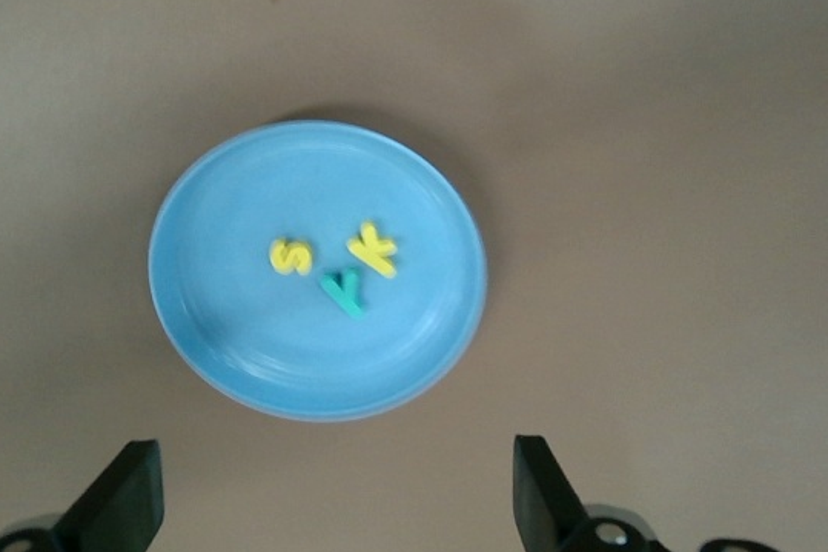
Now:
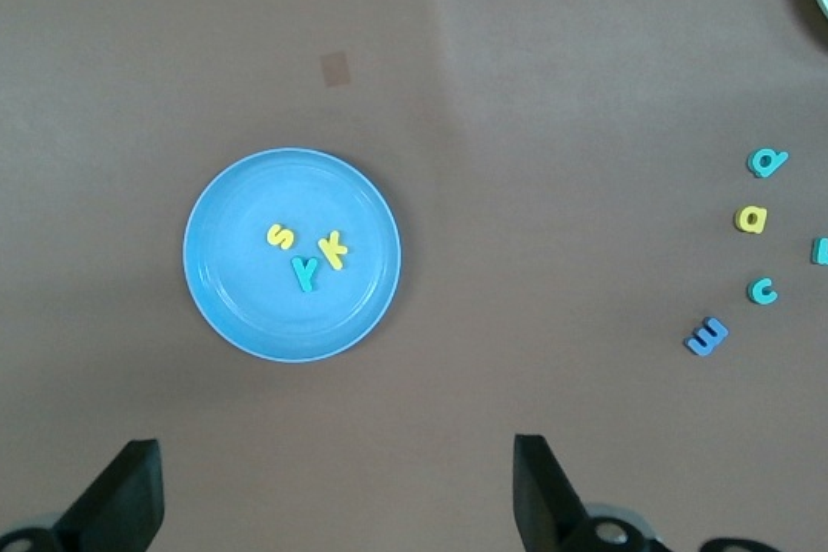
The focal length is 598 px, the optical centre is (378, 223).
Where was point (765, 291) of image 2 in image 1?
out of view
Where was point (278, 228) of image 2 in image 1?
[283, 245]
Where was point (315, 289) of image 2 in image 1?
[366, 310]
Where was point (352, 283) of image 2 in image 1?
[417, 286]
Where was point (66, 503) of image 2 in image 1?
on the gripper
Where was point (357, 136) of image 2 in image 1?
[350, 66]
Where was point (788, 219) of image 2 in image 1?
out of view
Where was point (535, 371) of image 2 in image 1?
[708, 314]
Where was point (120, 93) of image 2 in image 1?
out of view
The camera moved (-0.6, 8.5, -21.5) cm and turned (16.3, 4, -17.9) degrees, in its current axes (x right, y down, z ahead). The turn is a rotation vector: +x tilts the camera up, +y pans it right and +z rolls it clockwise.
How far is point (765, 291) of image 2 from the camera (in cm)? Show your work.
Same point in image 1: out of view, so can't triangulate
Depth ~ 57.3 cm
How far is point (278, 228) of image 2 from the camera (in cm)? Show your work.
Same point in image 1: (283, 245)
Lens distortion: small
With the camera's turn undone = (283, 245) rotated by (-16.3, -4, 17.9) degrees = (205, 381)
Disparity in y = 381 - 228 = 153 px
Pixels from centre = 381 - 223 = 158 px
Depth = (focal length * move down - pixels from centre * move ahead) / disparity = (598 * 8.5 - 158 * (-21.5)) / 153 = (5083 - (-3397)) / 153 = 8480 / 153 = 55.4 cm
